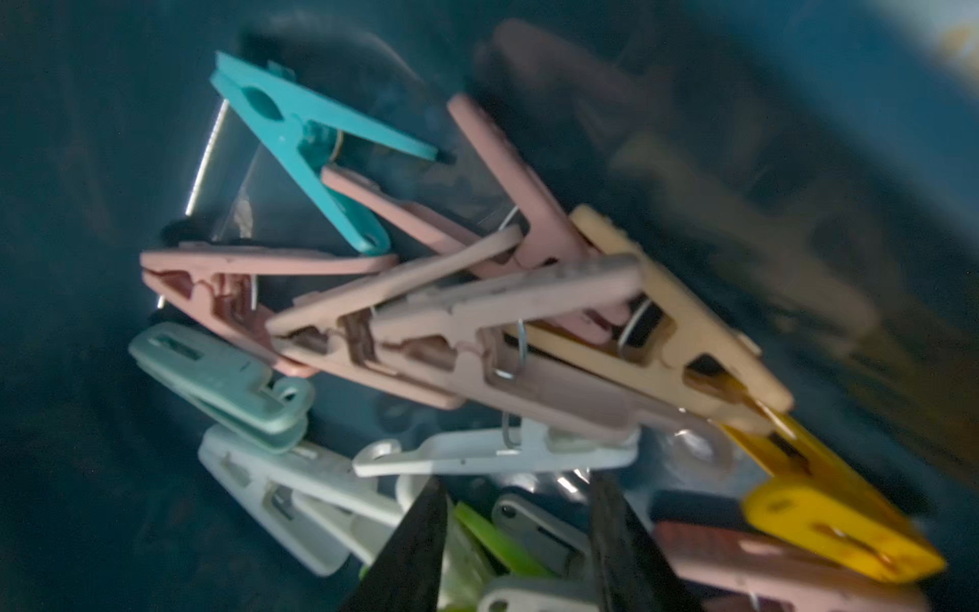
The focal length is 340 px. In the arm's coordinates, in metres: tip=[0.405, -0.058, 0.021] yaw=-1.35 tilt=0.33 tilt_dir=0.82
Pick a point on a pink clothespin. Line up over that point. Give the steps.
Pink clothespin: pixel (205, 277)
Where the gripper would land: (511, 490)
Gap right in the image ≈ -0.081 m
Gap up in the image ≈ 0.055 m
Image right, in the arm's axes = (cos(yaw), sin(yaw)) = (cos(-1.35), sin(-1.35)) = (0.219, -0.976)
Image up, in the arm's axes = (-sin(yaw), cos(yaw)) = (0.976, 0.219)
Move = gap right * image right + gap up * image up = -0.081 * (0.219, -0.976) + 0.055 * (0.976, 0.219) = (0.036, 0.091) m
Target = tip + move = (0.405, -0.058) + (0.036, 0.091) = (0.441, 0.033) m
Length of the move = sqrt(0.036^2 + 0.091^2) = 0.098 m
Lined up to begin with (within 0.02 m)? 0.098 >= 0.02, so no
